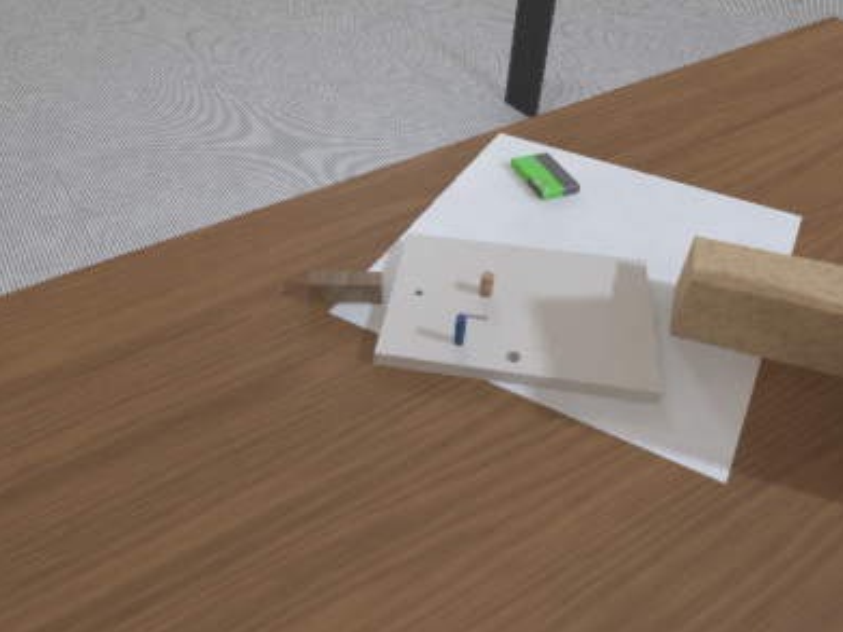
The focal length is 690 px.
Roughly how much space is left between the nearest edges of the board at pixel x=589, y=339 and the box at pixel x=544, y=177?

8.3 cm

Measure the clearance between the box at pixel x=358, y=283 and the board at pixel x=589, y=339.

0.6 cm

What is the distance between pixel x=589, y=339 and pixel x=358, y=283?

16.9 cm

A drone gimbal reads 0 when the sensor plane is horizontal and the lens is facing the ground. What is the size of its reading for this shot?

46°

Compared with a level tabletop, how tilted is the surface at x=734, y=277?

1°

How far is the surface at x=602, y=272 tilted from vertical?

90°

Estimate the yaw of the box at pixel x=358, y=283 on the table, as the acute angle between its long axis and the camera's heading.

87°

